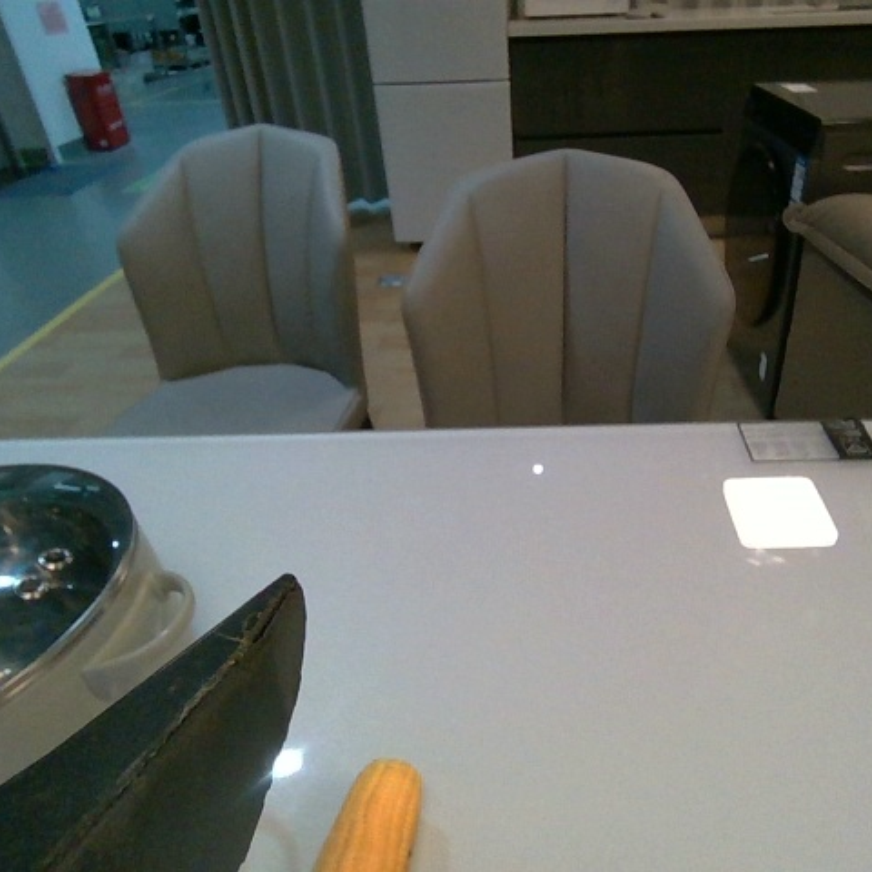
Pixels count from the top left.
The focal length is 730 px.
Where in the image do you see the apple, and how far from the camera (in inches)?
Can't see any apple.

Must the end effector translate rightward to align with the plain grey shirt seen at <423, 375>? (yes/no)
Not in view.

